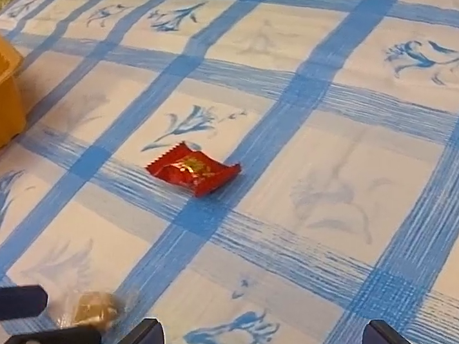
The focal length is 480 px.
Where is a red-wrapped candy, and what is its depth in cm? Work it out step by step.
Location: (187, 167)
Edge pixels: (185, 188), (200, 150)
Size in the image = √((200 - 185)² + (188 - 150)²) = 41 px
Physical size ≈ 2.5 cm
Depth = focal length × physical size / size in the image = 480 × 2.5 / 41 = 29.3 cm
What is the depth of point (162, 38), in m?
0.415
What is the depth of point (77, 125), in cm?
37.5
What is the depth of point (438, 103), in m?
0.277
